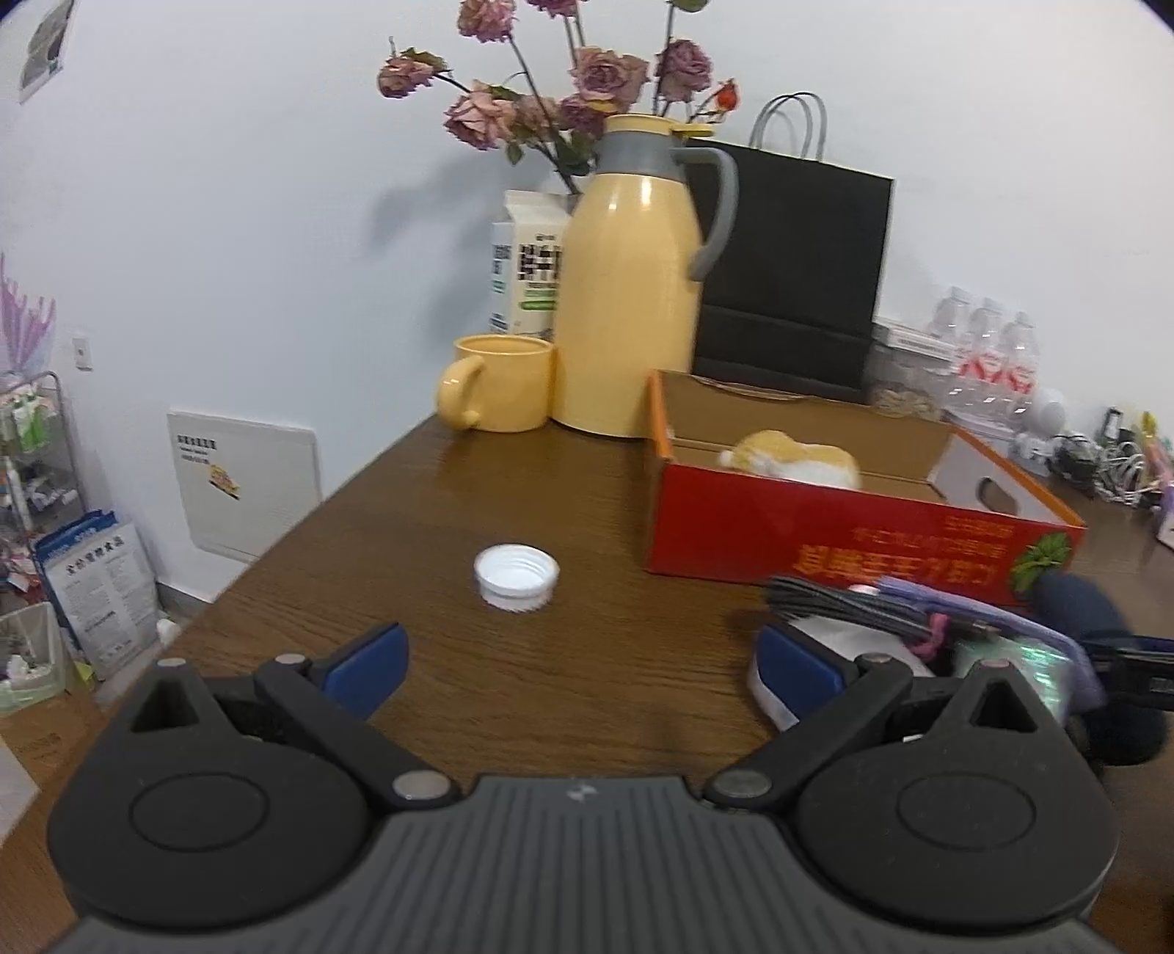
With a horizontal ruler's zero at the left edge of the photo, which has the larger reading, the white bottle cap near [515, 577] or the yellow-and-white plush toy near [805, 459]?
The yellow-and-white plush toy.

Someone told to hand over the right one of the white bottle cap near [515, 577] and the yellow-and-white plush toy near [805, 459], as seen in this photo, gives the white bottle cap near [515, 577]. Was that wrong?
Yes.

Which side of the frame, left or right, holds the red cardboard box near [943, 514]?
Right.

